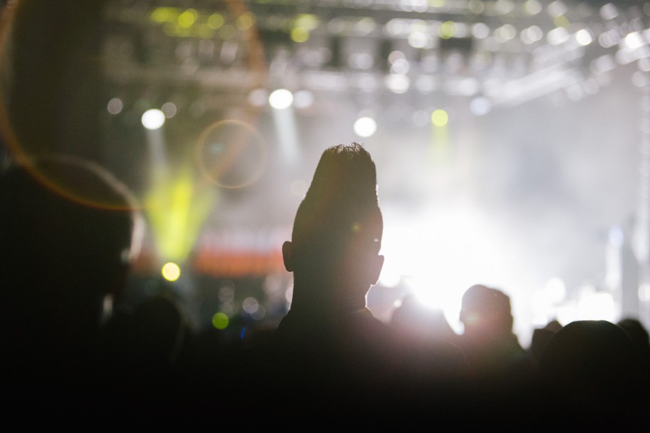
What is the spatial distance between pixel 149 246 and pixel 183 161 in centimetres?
261

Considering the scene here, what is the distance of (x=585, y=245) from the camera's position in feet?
45.7

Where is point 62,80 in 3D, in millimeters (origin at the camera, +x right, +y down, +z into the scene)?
(-1411, -733, 3205)

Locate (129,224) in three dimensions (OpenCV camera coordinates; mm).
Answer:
(-411, 17, 1254)

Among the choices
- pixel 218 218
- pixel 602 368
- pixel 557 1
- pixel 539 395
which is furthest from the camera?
pixel 218 218

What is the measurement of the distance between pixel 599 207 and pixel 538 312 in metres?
2.84

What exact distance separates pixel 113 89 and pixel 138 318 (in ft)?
45.5

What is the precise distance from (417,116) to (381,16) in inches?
233

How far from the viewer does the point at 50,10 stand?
3.25 m

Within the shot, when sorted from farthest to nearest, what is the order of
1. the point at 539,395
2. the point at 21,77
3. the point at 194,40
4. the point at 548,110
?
1. the point at 548,110
2. the point at 194,40
3. the point at 21,77
4. the point at 539,395

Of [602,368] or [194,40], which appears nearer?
[602,368]

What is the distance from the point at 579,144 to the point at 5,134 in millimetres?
13128

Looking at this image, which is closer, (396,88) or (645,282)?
(645,282)

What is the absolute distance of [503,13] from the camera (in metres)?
10.6

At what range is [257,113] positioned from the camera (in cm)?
1669

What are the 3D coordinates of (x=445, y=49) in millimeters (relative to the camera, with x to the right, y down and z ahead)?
(2232, -3080, 11039)

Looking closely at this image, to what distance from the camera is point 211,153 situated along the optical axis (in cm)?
1683

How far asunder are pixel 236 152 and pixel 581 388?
1619cm

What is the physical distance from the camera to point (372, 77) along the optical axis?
13.7 metres

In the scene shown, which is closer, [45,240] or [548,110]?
[45,240]

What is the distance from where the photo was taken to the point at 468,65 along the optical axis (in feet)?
38.4

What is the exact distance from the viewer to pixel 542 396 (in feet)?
3.52

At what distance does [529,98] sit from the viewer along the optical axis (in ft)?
49.3
